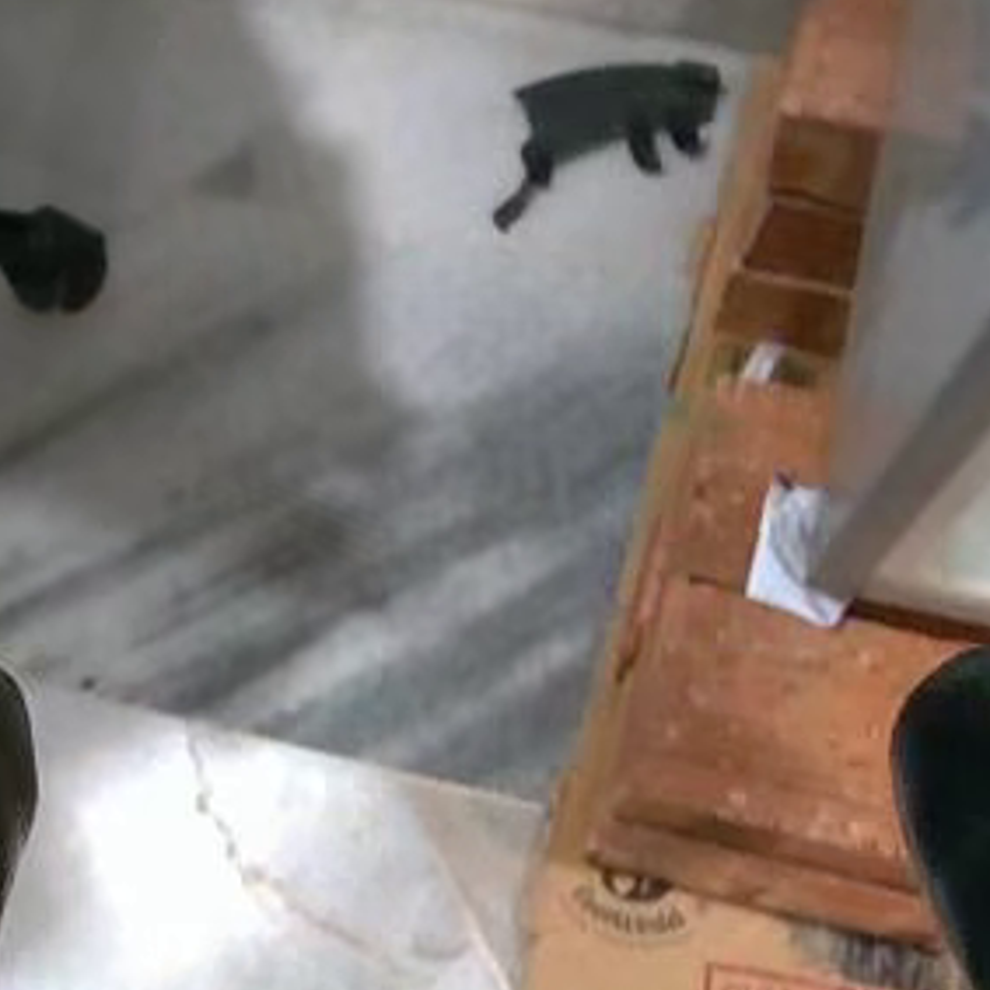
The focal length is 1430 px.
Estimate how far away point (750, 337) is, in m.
0.764
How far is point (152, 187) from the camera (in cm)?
84.4
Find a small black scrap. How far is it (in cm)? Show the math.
Location: (585, 110)
Endpoints: (522, 155), (718, 81)
Span in the image = √((718 - 522)² + (155 - 81)²) = 210 px
Physical span ≈ 12.4 cm
Distance = focal length · physical span / span in the image = 1430 · 12.4 / 210 = 84.4 cm
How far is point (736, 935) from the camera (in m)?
0.693
